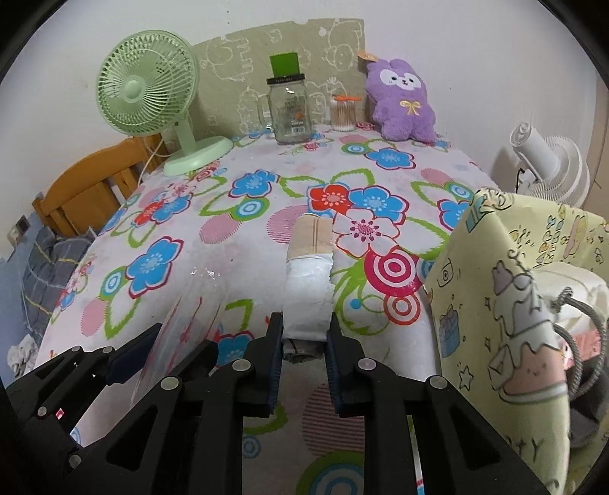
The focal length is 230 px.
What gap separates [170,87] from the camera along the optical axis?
0.259m

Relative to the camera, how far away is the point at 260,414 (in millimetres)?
66

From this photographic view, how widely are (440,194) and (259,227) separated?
0.230m

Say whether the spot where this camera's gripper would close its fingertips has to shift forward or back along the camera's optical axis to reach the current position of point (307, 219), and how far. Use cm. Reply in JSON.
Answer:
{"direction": "forward", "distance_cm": 2.1}

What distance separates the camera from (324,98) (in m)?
0.461

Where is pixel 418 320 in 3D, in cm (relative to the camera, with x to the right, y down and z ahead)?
(8.6, 4.4, 15.4)

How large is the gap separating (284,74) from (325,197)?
0.886 ft

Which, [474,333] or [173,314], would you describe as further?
[173,314]

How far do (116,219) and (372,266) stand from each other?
449 millimetres

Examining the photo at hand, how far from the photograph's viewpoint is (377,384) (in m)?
0.067

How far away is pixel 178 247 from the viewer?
247 millimetres

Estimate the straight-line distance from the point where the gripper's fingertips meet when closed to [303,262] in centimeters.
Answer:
3.5

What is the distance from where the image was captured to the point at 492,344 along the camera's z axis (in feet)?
0.228

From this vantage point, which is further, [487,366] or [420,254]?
[420,254]

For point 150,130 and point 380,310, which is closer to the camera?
point 380,310

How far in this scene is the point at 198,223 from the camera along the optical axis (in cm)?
27.4

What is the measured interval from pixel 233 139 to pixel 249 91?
0.130 meters

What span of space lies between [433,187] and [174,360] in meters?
0.332

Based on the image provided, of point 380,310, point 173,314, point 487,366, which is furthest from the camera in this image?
point 380,310

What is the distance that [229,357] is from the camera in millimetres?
154

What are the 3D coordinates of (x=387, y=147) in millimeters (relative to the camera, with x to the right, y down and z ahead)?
(151, -201, 364)

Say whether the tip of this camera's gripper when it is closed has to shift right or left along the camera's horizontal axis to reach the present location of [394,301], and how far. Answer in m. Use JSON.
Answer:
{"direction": "right", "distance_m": 0.070}

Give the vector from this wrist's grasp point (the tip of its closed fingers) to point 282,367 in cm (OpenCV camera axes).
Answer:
(-1.5, 3.5, 1.7)

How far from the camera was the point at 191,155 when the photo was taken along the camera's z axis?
427 millimetres

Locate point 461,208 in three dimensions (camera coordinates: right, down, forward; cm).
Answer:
(19.5, -6.5, 23.4)

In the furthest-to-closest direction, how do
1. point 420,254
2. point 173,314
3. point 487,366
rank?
point 420,254, point 173,314, point 487,366

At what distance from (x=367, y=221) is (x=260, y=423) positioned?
206 mm
